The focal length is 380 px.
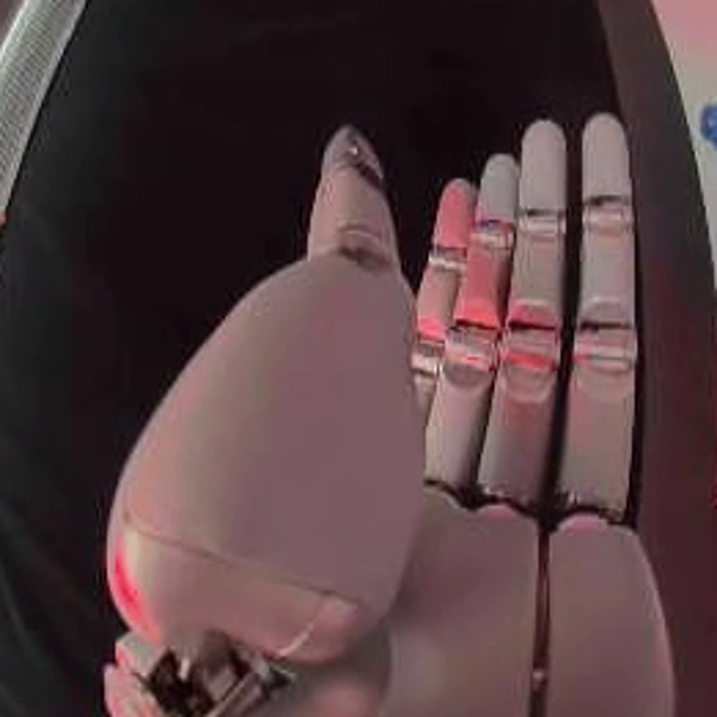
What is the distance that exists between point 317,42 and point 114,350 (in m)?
0.677

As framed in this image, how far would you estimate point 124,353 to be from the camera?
68.1 cm

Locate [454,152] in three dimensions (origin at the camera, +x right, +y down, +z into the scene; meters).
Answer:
(0.160, -0.263, 0.554)

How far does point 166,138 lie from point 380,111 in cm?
50.1

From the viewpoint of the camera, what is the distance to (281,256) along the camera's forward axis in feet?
2.023

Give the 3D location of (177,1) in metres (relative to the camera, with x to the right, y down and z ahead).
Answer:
(-0.529, -0.802, 0.779)

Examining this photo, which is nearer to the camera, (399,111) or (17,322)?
(399,111)

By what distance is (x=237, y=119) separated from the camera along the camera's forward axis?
67.0 cm

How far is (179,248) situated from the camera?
67.1 cm

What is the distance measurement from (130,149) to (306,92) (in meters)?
0.473

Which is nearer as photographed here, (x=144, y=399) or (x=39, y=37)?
(x=144, y=399)

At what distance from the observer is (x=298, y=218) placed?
0.615 m

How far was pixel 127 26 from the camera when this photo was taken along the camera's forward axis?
2.715 feet

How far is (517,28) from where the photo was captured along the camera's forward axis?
1.768ft

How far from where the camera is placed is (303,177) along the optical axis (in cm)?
61.9

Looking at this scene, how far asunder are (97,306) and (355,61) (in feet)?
2.307

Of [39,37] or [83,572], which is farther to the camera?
[39,37]

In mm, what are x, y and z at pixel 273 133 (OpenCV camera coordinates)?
(-164, -343, 646)

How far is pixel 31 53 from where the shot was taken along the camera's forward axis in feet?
2.843

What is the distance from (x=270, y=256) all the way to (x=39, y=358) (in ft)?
2.262

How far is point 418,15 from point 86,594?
1216 mm
